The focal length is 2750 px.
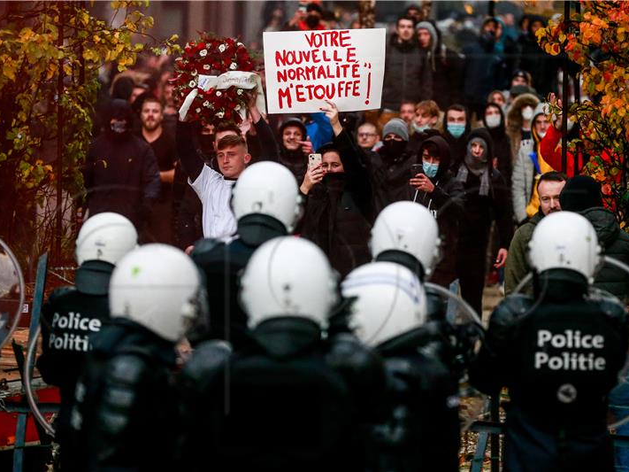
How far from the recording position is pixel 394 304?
10.7m

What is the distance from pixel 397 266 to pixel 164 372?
132cm

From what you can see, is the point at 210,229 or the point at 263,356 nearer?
the point at 263,356

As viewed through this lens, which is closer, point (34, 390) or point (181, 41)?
point (34, 390)

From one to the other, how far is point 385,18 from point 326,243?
2179 centimetres

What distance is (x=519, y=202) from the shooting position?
25.3m

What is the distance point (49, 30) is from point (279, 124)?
3561mm

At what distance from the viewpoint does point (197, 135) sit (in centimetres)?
1981

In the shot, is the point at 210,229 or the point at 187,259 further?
the point at 210,229

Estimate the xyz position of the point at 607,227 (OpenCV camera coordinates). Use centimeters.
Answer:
(176, -5, 1652)

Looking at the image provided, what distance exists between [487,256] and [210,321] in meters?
11.2

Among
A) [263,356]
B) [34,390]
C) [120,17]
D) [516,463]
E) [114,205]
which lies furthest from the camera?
[120,17]

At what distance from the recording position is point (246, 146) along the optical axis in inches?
728

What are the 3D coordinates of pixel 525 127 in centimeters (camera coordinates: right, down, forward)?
(211, -109, 2749)

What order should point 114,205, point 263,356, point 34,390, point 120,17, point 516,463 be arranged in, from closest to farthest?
point 263,356 → point 516,463 → point 34,390 → point 114,205 → point 120,17

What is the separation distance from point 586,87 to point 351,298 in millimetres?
9253

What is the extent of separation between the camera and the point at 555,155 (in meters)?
22.8

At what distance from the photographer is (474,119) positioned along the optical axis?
3063 cm

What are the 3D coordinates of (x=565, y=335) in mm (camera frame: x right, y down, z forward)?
(1101, 434, 12049)

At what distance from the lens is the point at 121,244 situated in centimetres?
1376

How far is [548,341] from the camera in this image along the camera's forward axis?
39.7 feet

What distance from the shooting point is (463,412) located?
1401 cm

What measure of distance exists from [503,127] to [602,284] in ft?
34.5
